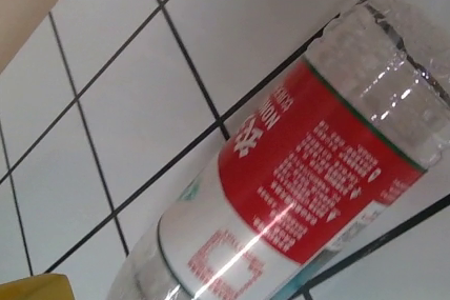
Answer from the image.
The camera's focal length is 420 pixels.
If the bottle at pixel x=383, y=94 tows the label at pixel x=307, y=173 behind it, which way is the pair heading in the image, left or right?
Right.
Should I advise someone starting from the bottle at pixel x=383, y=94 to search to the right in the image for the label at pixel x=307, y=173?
No.
